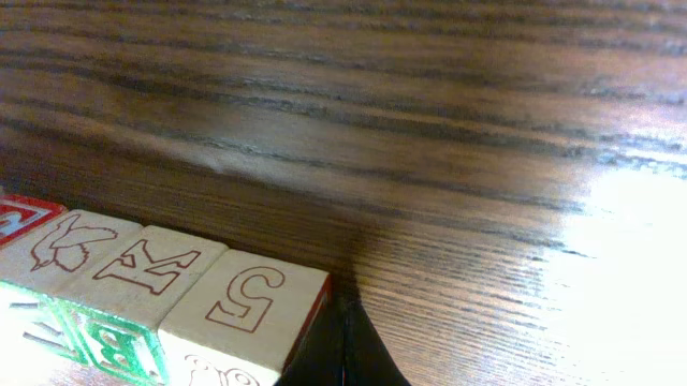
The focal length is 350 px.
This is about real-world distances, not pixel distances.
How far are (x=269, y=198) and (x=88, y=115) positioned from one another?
0.191 feet

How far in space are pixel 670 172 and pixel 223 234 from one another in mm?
98

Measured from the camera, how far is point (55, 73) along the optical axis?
0.093 meters

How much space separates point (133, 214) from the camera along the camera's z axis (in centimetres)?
11.1

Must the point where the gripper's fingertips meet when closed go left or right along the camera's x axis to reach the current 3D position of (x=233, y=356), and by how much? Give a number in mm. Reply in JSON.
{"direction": "left", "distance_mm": 22}

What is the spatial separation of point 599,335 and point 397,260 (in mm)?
45

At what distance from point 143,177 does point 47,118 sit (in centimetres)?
3.5

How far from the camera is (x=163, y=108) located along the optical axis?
0.086 m

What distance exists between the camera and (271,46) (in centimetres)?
6.9

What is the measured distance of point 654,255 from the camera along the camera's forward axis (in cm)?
6.2

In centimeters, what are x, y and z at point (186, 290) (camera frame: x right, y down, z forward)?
(-3.8, 2.4, 8.6)

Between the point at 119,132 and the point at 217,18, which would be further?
the point at 119,132

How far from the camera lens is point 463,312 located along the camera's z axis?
0.273 feet

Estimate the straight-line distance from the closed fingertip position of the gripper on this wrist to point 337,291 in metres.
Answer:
0.008

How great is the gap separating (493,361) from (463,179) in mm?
52

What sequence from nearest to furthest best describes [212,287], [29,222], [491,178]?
[491,178] → [212,287] → [29,222]

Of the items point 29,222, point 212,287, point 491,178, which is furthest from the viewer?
point 29,222

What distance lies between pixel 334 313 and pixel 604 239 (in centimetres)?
5.8

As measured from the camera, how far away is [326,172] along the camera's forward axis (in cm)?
7.8

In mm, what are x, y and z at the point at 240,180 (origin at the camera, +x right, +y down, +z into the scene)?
(-25, -3, 88)

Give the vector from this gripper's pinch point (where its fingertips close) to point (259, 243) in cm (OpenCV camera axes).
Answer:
(-2.2, -2.0, 0.2)

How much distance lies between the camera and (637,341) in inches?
2.80

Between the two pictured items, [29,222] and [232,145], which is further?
[29,222]

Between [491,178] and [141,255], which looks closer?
[491,178]

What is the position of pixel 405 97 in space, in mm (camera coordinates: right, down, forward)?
(12, -17, 64)

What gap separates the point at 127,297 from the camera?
84mm

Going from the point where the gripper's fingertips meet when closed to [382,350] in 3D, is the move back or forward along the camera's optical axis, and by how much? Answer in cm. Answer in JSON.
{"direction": "back", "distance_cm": 2.8}
